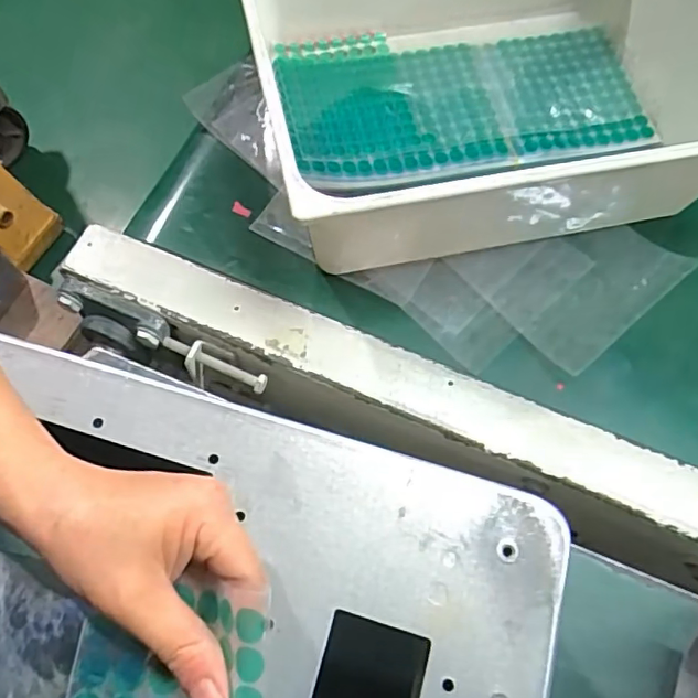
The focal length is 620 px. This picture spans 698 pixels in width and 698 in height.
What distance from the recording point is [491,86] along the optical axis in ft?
1.769

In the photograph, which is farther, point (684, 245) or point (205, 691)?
point (684, 245)

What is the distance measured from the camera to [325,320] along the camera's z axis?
1.507 ft

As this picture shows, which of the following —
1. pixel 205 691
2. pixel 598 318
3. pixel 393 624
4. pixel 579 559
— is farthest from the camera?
pixel 598 318

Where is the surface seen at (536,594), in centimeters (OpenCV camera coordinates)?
(8.2, 10.9, 27.7)

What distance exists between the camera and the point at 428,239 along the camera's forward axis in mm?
438

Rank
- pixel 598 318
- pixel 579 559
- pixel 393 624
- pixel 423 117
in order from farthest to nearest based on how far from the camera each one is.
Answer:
1. pixel 423 117
2. pixel 598 318
3. pixel 579 559
4. pixel 393 624

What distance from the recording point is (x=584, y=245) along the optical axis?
0.499 m

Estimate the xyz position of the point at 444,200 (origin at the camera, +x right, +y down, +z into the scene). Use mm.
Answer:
(58, -90, 376)

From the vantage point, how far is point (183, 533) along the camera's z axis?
0.220m

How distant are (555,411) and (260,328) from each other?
219 millimetres

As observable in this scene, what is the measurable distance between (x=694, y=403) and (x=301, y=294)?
11.53 inches

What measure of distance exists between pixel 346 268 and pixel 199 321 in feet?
0.383

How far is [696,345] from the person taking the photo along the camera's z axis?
46.7cm

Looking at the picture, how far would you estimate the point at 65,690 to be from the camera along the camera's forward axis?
0.225m

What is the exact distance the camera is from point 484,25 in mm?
578

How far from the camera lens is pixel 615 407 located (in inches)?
17.49

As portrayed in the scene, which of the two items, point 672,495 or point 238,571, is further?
point 672,495

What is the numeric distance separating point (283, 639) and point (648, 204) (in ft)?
1.326

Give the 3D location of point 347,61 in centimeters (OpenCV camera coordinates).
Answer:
(-0.2, -25.6, 54.5)

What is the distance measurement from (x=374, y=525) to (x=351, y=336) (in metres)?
0.192

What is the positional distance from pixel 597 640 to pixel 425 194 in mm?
296
